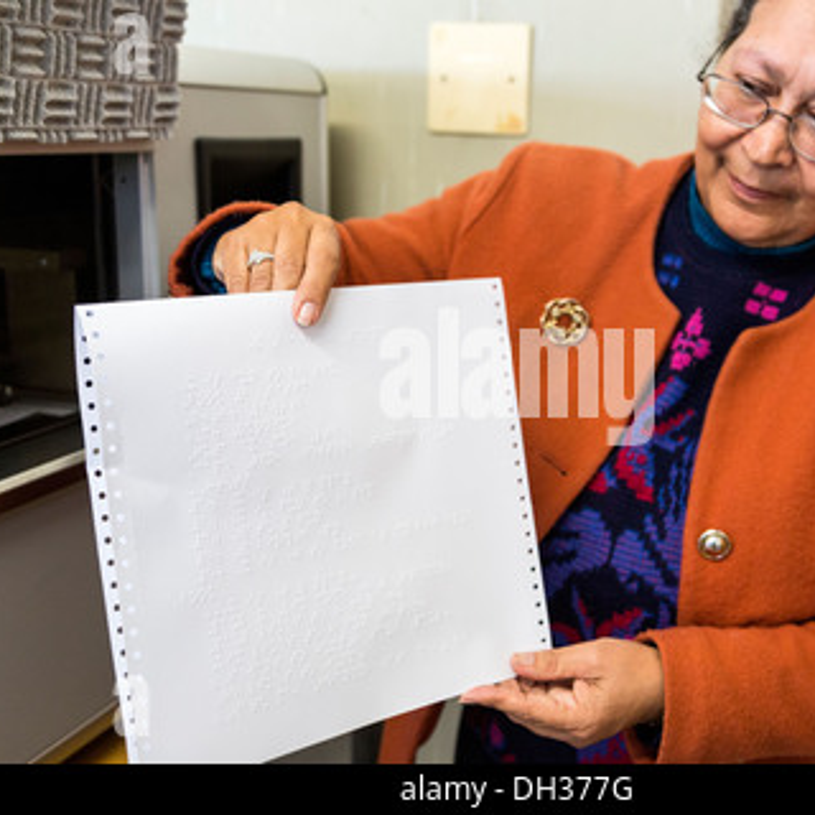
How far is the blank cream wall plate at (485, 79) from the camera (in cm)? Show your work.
Opposite edges: (479, 22), (479, 136)
Real size ~ 15.4 cm
Apparent size = 136 - 22 = 114 px
Focal length ~ 900 px
Distance from the camera = focal length * real size / apparent size = 900 * 15.4 / 114 = 121.6 cm
